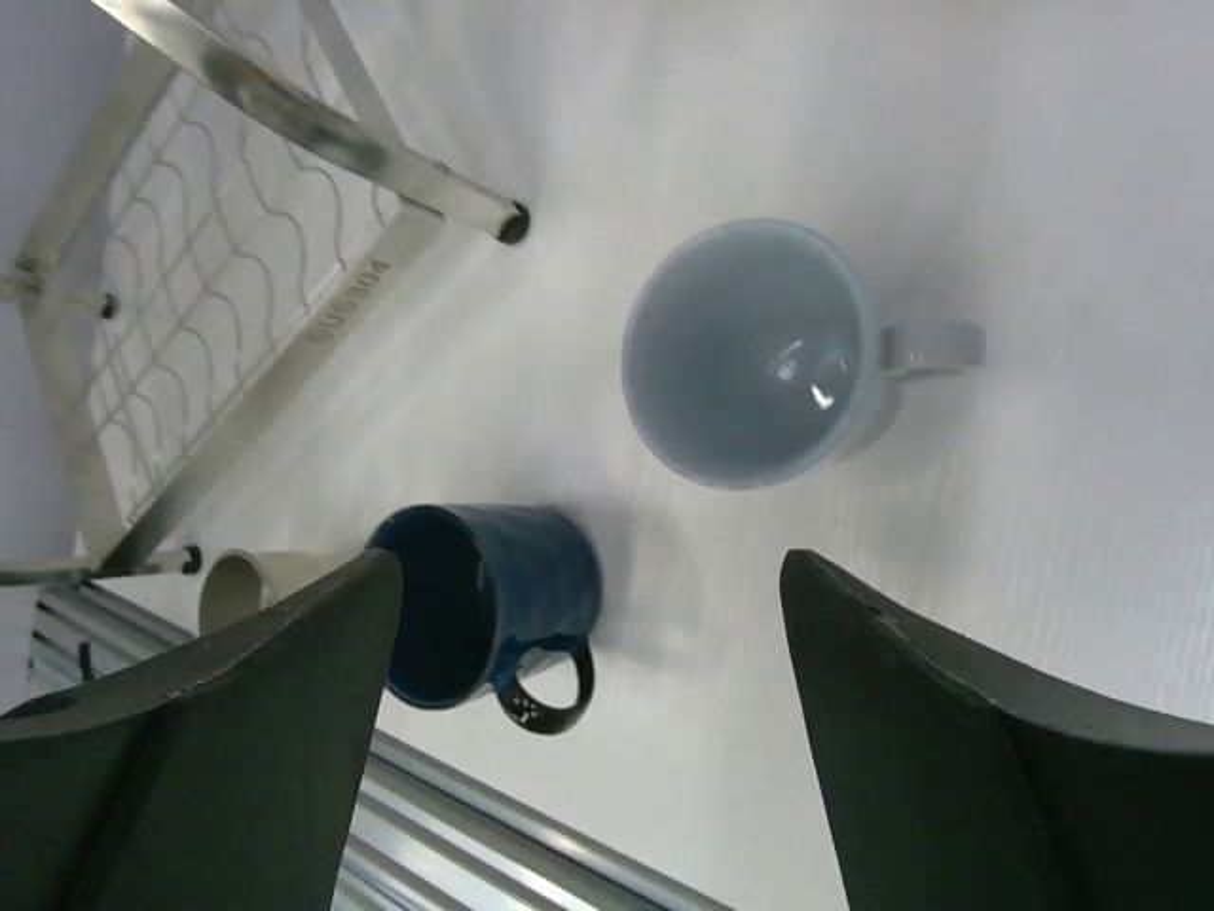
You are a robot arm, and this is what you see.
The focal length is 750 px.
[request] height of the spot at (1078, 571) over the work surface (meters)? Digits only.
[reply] 0.000
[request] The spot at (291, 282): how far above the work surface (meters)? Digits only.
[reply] 0.049
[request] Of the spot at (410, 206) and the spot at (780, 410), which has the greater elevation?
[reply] spot at (410, 206)
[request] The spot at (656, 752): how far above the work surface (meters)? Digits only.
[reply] 0.000
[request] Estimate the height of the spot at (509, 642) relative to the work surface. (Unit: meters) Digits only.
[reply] 0.077
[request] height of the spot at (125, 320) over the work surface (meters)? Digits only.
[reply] 0.049
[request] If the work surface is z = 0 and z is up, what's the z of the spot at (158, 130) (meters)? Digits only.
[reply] 0.052
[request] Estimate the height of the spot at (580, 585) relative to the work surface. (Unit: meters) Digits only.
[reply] 0.020
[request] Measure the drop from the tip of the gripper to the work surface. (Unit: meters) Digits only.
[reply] 0.190
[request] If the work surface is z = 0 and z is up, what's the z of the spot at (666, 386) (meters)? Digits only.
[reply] 0.081
